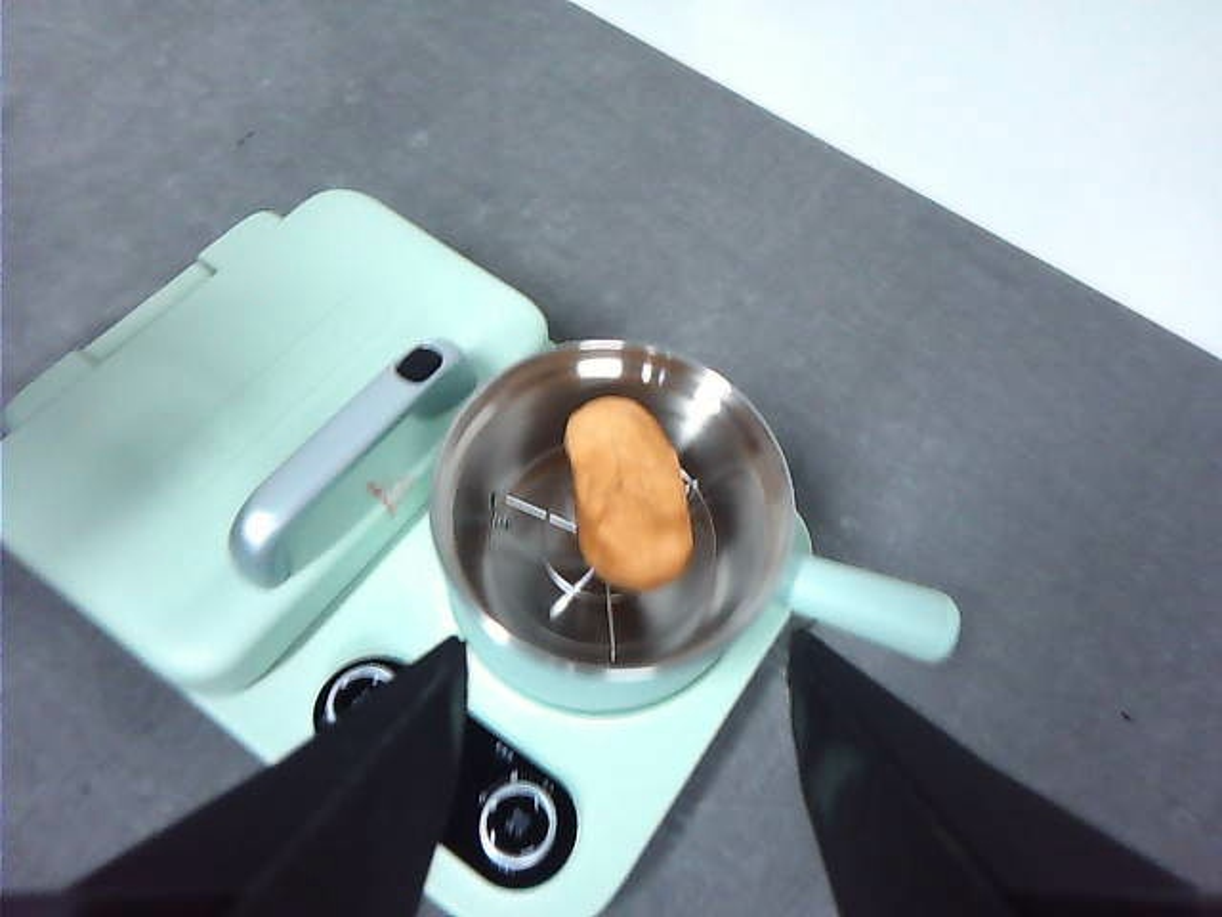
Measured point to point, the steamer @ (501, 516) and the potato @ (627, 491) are 71 mm apart.
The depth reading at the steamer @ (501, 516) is 406 mm.
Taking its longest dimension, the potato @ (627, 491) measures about 89 mm.
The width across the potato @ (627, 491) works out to 48 mm.
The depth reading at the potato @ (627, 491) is 369 mm.
